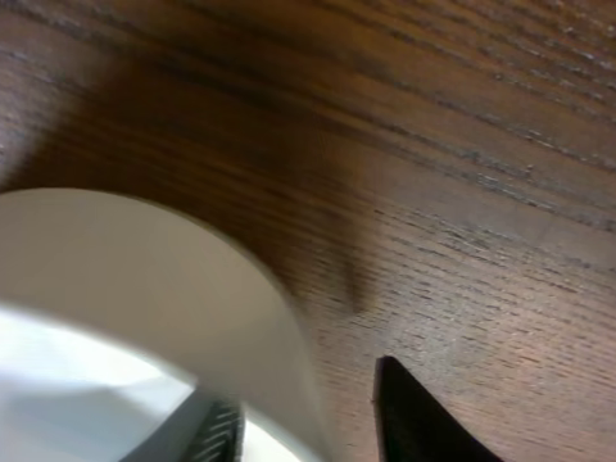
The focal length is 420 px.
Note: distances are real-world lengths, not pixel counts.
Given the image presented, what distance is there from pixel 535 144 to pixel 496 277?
3.3 cm

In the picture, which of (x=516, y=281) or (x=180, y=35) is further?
(x=516, y=281)

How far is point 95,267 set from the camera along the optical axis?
0.243 feet

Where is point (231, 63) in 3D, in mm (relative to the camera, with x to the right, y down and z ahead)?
(-14, -30, 76)

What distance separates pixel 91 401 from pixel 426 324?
96 millimetres

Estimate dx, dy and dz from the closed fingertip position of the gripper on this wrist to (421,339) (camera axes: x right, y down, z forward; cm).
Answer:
(3.0, -0.6, 1.3)

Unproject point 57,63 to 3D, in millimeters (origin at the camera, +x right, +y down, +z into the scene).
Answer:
(-46, -31, 77)

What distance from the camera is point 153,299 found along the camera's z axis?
0.07 metres

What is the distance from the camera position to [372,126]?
0.08m

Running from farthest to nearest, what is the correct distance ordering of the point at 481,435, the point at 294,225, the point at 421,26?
the point at 481,435, the point at 294,225, the point at 421,26

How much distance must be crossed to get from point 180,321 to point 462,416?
0.09m

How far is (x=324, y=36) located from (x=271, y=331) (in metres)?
0.06

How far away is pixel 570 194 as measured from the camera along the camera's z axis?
86mm

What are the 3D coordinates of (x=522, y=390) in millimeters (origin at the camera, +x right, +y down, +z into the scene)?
(61, 46, 117)

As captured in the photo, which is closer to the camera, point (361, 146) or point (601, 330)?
point (361, 146)

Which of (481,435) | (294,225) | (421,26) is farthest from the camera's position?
(481,435)

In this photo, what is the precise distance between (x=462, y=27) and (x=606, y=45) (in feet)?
0.08

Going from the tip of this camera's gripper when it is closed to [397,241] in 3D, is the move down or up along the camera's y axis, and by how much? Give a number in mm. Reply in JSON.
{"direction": "up", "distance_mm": 32}

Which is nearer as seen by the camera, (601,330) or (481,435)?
(601,330)

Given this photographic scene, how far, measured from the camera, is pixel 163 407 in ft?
0.39

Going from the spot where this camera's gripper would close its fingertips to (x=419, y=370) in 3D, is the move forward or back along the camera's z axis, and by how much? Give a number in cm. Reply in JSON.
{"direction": "forward", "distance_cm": 1.9}

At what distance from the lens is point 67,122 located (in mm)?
83

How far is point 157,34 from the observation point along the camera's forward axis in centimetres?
7.4

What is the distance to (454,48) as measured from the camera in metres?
0.07

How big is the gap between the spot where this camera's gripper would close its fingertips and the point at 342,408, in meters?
0.04

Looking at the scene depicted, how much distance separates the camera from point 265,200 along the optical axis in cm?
9.0

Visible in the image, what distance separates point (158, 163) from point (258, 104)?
2.5cm
